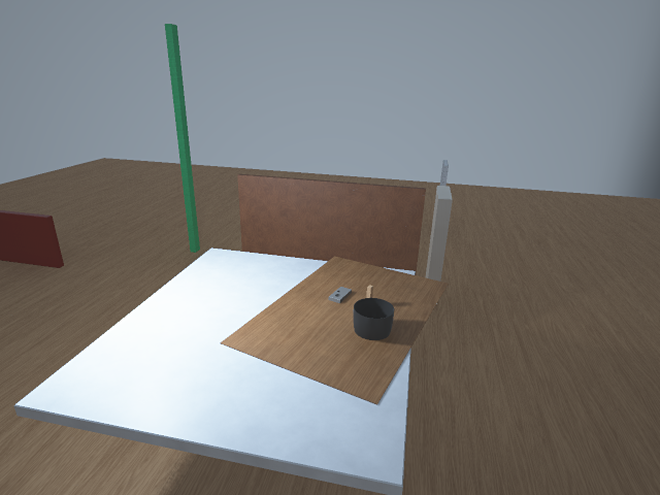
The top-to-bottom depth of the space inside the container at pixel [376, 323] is 6 cm.
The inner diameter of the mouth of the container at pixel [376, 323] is 9 cm.
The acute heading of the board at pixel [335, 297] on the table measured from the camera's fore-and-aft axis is 29°.
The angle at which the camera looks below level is 23°.
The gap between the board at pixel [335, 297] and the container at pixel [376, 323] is 10 cm.
